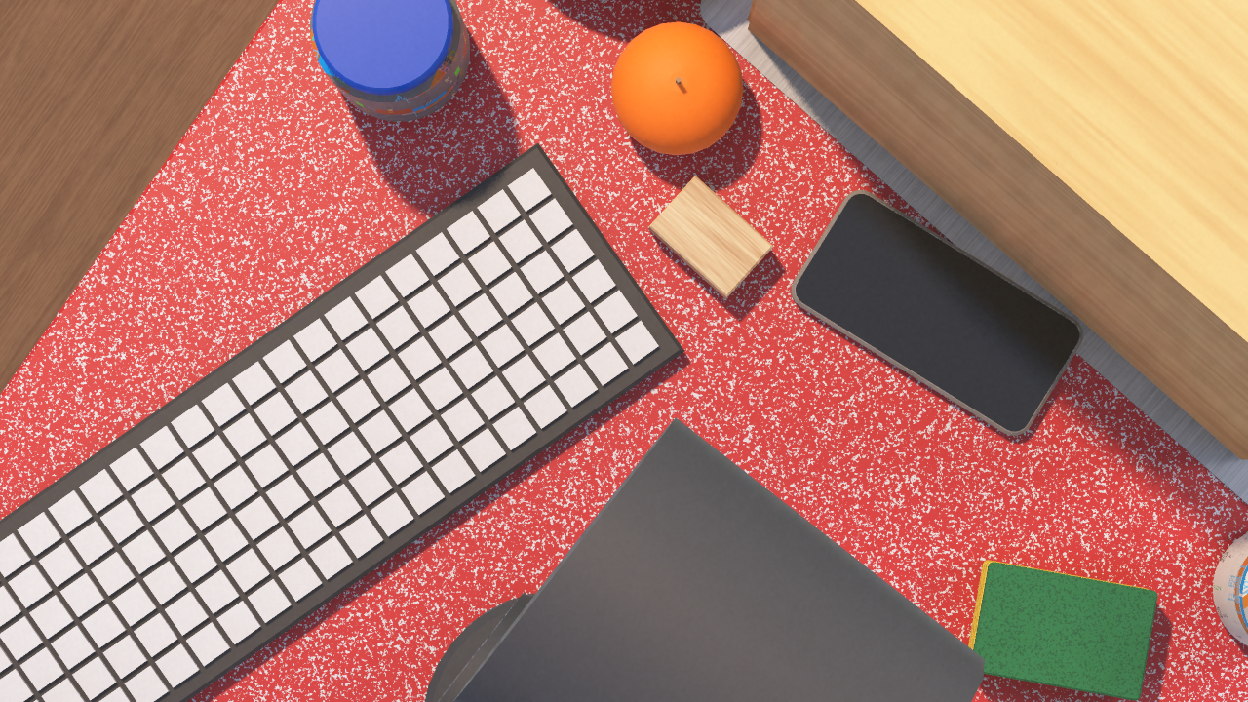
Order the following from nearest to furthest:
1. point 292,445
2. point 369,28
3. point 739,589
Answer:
point 739,589, point 369,28, point 292,445

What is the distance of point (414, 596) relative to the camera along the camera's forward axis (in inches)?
63.86

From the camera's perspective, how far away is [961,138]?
1412 mm

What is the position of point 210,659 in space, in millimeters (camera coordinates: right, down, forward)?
(-210, 156, 1604)

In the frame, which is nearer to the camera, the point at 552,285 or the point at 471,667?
the point at 471,667

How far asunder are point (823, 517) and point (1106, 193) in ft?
1.184

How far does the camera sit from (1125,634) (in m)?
1.591

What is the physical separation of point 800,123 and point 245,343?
30.7cm

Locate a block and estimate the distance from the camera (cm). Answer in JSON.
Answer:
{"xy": [710, 237], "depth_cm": 160.1}

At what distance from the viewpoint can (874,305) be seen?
5.302ft

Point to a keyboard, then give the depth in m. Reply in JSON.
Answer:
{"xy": [324, 448], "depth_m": 1.610}

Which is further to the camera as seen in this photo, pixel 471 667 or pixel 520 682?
pixel 471 667

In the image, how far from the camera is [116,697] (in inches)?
63.14

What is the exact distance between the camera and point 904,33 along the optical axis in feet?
4.302

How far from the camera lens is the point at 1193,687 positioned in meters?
1.621

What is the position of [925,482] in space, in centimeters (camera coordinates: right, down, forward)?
(15.5, 6.7, 162.3)

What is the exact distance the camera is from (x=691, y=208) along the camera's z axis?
160.2cm

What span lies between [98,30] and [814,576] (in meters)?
1.572

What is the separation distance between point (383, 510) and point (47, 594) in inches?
6.94
